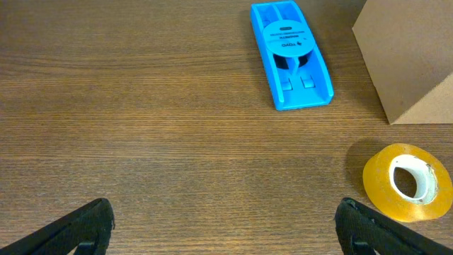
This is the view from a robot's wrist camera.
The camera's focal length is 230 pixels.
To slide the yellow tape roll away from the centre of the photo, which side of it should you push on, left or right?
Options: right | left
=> left
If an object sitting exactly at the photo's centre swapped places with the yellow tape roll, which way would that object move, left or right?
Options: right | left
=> right
